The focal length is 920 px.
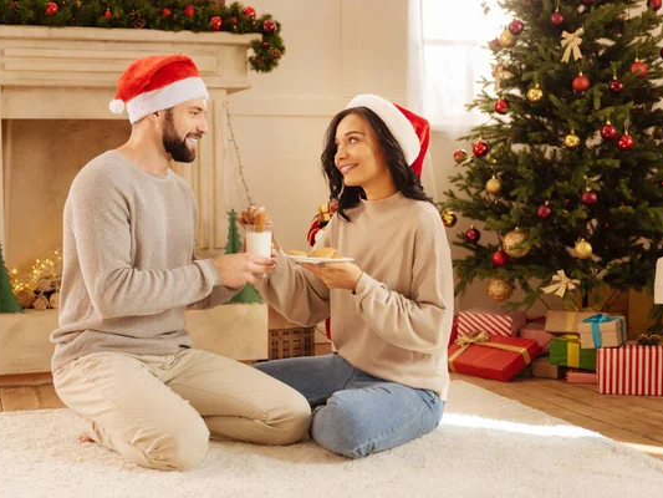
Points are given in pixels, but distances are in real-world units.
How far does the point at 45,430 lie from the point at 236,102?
7.37ft

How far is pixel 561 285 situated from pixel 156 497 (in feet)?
7.35

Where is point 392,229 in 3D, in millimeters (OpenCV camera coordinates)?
(179, -57, 2712)

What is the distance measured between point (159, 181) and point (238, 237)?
132 cm

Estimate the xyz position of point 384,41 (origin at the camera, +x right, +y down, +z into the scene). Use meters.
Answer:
(0.28, -1.09, 4.87)

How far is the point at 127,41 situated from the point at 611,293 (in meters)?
2.57

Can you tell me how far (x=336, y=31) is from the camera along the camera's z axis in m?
4.79

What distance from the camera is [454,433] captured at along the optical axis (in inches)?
109

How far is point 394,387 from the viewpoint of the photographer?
2.60 metres

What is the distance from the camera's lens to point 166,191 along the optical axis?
2630mm

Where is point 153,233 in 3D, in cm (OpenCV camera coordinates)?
(-49, -4, 254)

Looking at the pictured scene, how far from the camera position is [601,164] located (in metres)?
3.82

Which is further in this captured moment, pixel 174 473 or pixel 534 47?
pixel 534 47

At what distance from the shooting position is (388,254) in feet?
8.86

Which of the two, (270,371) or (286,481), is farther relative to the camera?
(270,371)

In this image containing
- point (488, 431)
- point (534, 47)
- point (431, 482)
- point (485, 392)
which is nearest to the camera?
point (431, 482)

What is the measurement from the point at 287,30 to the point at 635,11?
188 centimetres

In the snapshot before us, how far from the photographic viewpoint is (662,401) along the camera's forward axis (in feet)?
11.3

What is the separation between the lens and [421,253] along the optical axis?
2.63 metres

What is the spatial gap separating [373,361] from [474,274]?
1.64 meters

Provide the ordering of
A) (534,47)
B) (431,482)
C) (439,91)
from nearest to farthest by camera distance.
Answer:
(431,482) < (534,47) < (439,91)

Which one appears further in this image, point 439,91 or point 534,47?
point 439,91

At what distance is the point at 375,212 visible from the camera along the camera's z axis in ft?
9.14
